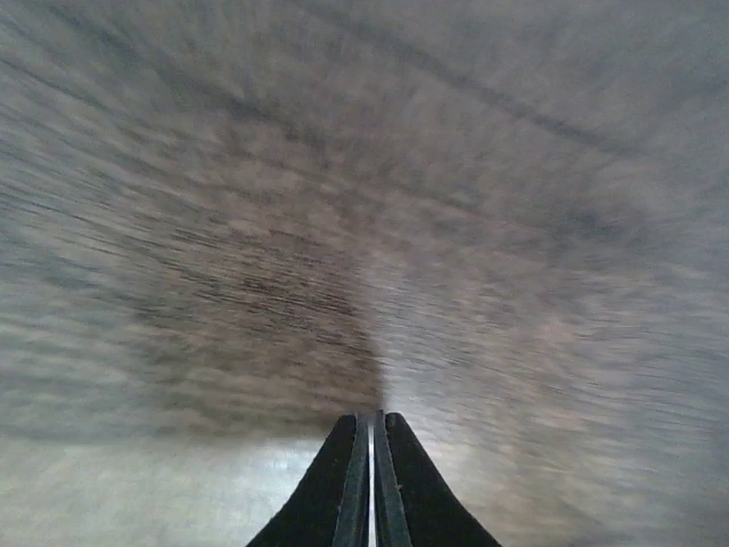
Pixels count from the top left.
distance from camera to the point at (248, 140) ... 8.0 centimeters
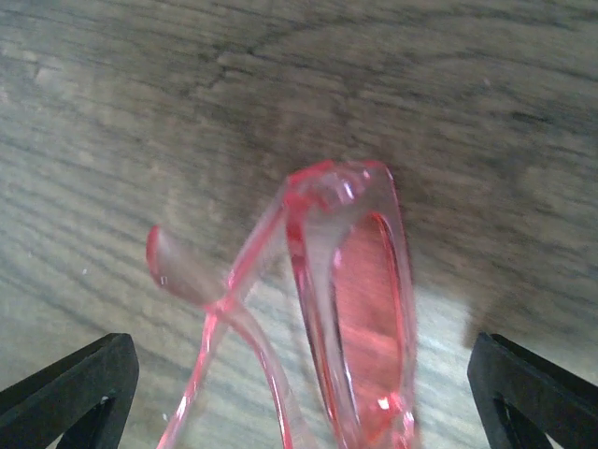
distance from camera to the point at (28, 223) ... 13.4 centimeters
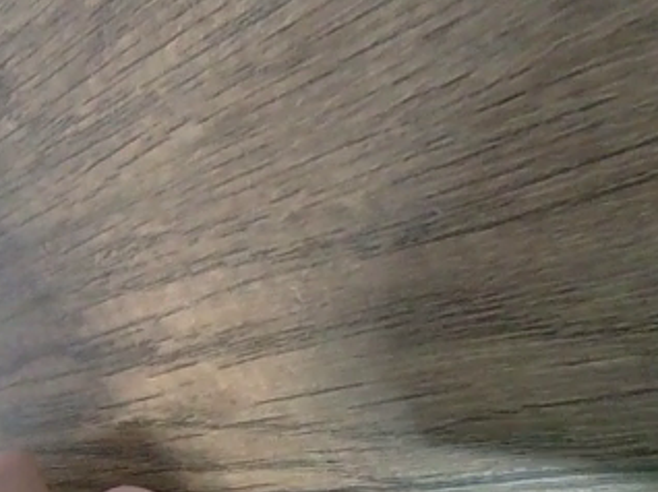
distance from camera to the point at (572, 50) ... 7.6 centimeters
